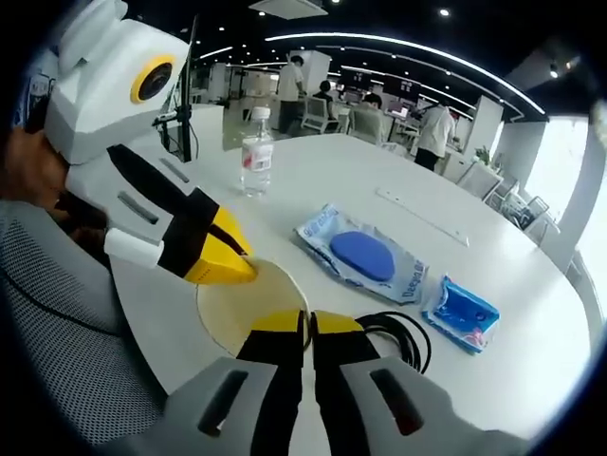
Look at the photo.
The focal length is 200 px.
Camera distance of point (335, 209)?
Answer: 0.358 metres, roughly.
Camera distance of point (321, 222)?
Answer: 0.326 metres, roughly.
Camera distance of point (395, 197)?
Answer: 0.509 metres, roughly.
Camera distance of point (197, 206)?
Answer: 0.109 metres, roughly.
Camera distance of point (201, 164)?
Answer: 0.485 metres, roughly.
